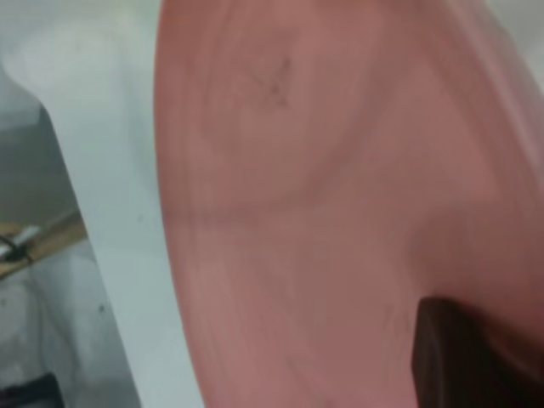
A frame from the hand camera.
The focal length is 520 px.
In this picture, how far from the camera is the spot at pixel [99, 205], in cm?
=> Somewhere near 32.9 centimeters.
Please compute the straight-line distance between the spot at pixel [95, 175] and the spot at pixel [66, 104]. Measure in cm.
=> Around 5.5 centimeters, point to point.
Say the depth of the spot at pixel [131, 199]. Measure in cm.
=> Maybe 32.3 centimeters.
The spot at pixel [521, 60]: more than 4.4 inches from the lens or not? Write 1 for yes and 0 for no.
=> 1
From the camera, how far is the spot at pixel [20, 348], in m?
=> Its depth is about 0.712 meters.
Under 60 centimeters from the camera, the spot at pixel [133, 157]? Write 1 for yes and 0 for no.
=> 1
